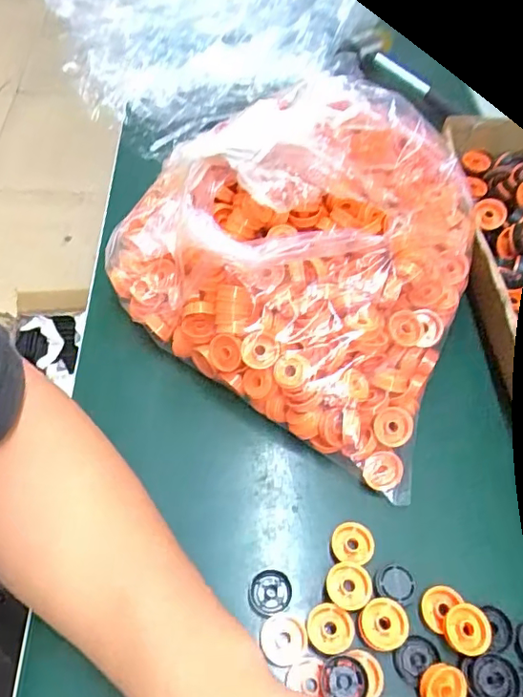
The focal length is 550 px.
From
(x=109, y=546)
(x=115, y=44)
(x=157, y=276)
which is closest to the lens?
(x=109, y=546)

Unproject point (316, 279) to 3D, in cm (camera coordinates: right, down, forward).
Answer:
(3.7, -4.7, 37.1)

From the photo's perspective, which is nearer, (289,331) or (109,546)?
(109,546)

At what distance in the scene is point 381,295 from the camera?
36.8cm

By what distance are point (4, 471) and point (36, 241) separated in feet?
5.047

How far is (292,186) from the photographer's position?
0.383 metres

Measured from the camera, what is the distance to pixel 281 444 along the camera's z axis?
38.0cm

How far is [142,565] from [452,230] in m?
0.320

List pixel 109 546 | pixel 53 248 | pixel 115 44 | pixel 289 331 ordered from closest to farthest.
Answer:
1. pixel 109 546
2. pixel 289 331
3. pixel 115 44
4. pixel 53 248

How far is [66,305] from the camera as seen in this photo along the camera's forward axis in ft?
3.779

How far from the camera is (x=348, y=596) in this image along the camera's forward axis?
31.7cm

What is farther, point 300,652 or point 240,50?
point 240,50

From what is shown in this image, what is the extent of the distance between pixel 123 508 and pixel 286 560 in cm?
10.9

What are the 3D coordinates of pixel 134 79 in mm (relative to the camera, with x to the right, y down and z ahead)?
(-126, -265, 539)

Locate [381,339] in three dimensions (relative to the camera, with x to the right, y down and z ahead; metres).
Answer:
(0.080, -0.006, 0.366)

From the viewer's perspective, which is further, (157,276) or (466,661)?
(157,276)

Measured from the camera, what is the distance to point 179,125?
1.782 ft

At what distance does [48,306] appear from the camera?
1156mm

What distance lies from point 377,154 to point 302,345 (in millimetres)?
181

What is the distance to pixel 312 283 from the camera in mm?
370

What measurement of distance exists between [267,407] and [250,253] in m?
0.106

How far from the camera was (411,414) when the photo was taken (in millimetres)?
371

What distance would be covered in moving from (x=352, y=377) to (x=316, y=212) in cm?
13.0
